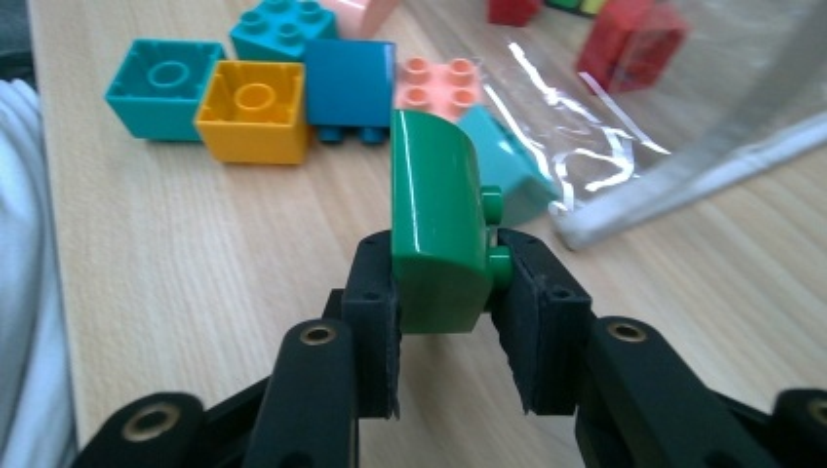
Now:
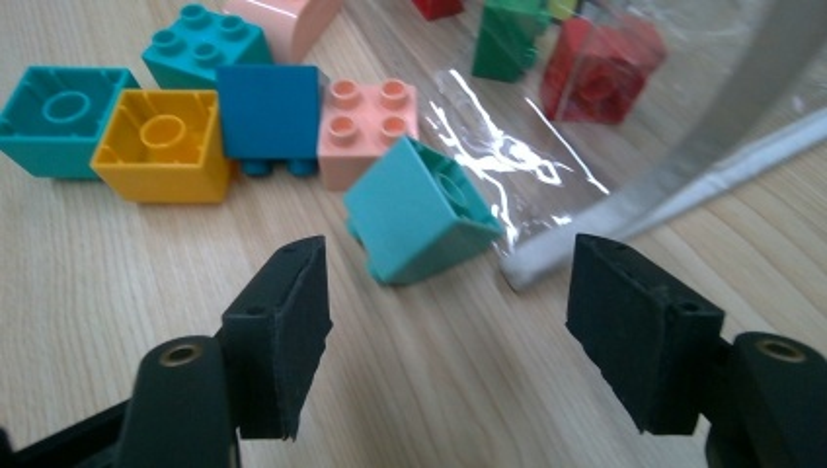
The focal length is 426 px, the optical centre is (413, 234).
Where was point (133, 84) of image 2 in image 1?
[224, 57]
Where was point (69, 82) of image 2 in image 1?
[168, 54]
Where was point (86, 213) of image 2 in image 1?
[177, 171]
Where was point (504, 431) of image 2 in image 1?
hidden
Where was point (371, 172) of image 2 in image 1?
hidden
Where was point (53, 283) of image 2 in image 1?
[152, 230]
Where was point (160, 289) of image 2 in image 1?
[248, 238]
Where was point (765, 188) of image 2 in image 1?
[799, 170]
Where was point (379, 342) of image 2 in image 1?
hidden
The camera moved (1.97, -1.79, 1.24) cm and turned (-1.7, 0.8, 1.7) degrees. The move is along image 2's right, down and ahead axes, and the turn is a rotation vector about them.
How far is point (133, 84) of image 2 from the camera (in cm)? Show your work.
In image 1: (224, 57)
Lens distortion: small
Corrected for the turn = (224, 57) rotated by (1.7, -0.8, -1.7) degrees = (209, 47)
Disparity in x = 209 - 133 = 76 px
Pixels from centre = 209 - 413 = -204 px
Depth = (focal length · move right - pixels from centre · move ahead) / disparity = (426 · 1.97 - (-204) · 1.24) / 76 = (839.22 - (-252.96)) / 76 = 1092.18 / 76 = 14.4 cm
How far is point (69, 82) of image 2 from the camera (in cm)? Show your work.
In image 1: (168, 54)
Lens distortion: small
Corrected for the turn = (168, 54) rotated by (1.7, -0.8, -1.7) degrees = (151, 45)
Disparity in x = 151 - 69 = 82 px
Pixels from centre = 151 - 413 = -262 px
Depth = (focal length · move right - pixels from centre · move ahead) / disparity = (426 · 1.97 - (-262) · 1.24) / 82 = (839.22 - (-324.88)) / 82 = 1164.1 / 82 = 14.2 cm
